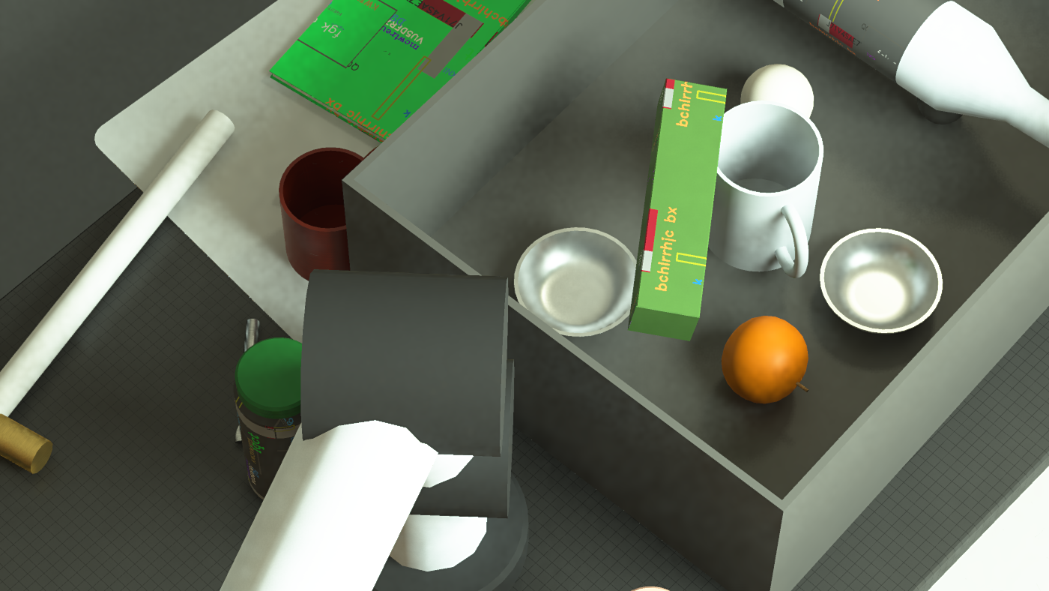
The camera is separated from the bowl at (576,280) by 223 cm.
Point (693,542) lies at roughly 209 cm from the camera.
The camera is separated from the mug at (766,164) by 226 cm.
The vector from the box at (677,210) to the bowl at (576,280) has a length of 16 cm.
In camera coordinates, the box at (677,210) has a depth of 210 cm.
